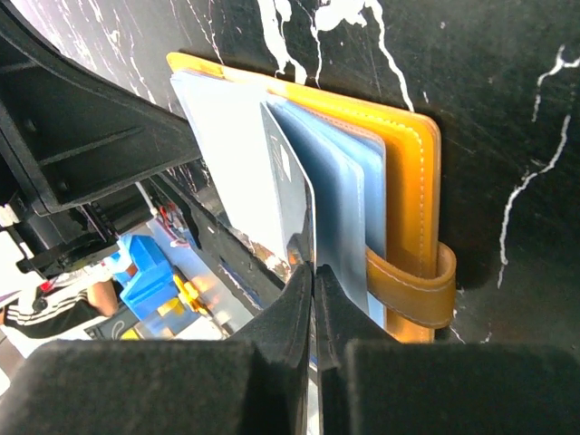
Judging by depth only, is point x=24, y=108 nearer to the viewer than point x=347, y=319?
No.
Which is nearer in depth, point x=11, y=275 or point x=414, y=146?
Point x=414, y=146.
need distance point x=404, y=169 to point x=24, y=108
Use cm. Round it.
Approx. 16 centimeters.
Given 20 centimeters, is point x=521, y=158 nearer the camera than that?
Yes.
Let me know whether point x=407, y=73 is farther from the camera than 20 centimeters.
No.
